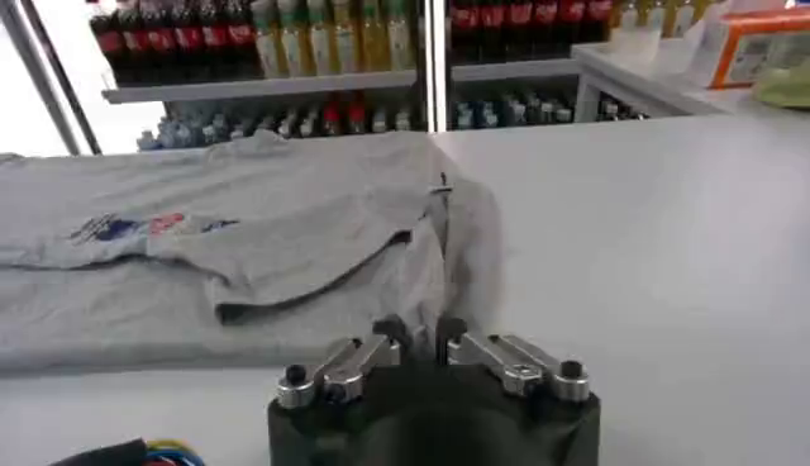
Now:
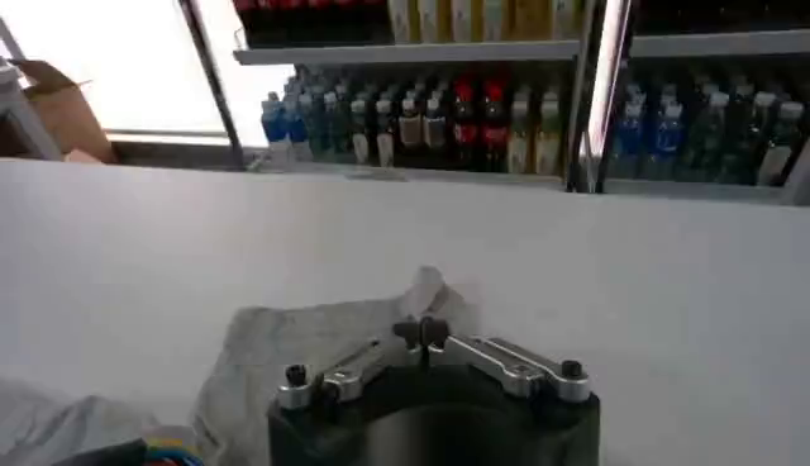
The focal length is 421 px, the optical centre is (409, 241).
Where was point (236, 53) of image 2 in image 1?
[104, 93]
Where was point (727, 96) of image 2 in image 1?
[524, 107]
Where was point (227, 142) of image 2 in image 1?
hidden
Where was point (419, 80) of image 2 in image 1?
[290, 112]
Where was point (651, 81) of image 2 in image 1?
[475, 101]
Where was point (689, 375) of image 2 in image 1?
[465, 185]
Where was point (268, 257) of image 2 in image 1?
[211, 182]
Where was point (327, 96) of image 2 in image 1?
[205, 129]
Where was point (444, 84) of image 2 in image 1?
[314, 114]
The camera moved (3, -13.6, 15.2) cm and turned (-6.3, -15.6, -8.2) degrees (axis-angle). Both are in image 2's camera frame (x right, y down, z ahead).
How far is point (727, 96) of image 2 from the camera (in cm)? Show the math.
Match in image 1: (524, 107)
Lens distortion: small
With the camera's turn undone = (524, 107) rotated by (6.3, 15.6, 8.2) degrees = (696, 62)
Parallax in y = 62 - 96 = -34 px
Pixels from centre = 62 - 241 = -179 px
Depth = (focal length × move down - pixels from centre × move ahead) / parallax = (421 × (-13.6) - (-179) × 15.2) / (-34) = (-5725.6 - (-2720.8)) / (-34) = -3004.8 / (-34) = 88.4 cm
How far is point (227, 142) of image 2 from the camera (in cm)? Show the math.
Match in image 1: hidden, so can't triangulate
Estimated depth ≈ 218.0 cm
